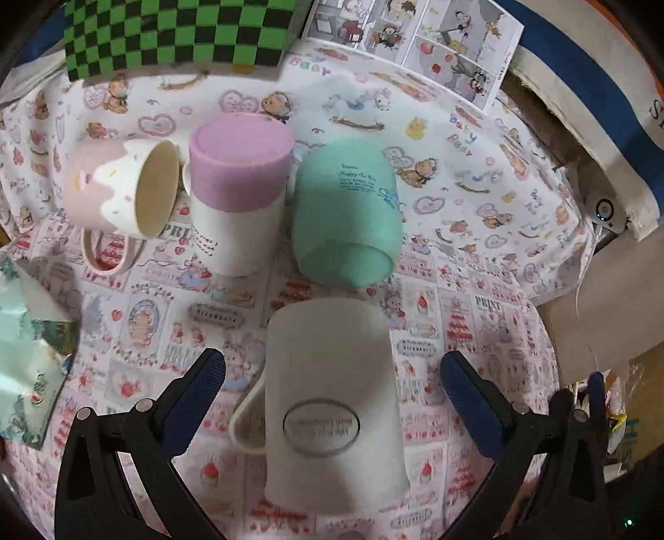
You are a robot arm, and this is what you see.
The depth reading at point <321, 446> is 0.095 m.
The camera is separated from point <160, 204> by 0.177 m.
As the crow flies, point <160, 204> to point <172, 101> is 0.088 m.
